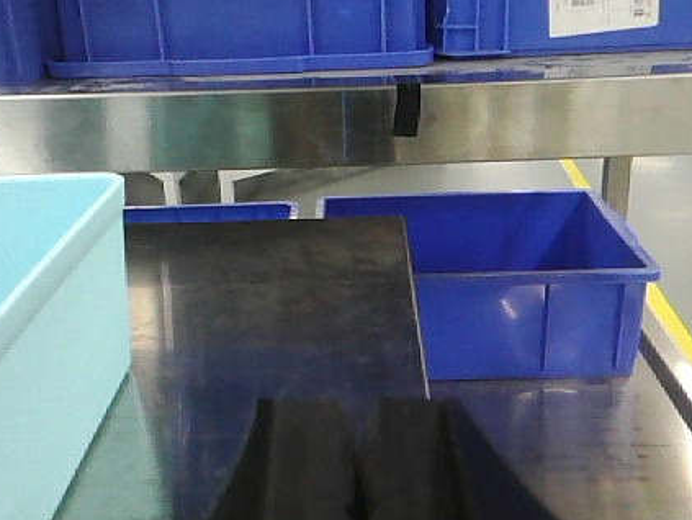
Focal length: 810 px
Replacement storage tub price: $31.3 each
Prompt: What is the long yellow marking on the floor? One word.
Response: Line

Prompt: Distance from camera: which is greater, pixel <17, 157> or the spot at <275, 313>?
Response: pixel <17, 157>

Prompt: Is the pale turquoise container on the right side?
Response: No, it's on the left.

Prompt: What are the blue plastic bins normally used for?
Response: Storing and carrying items

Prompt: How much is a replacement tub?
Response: A replacement tub costs $31.3.

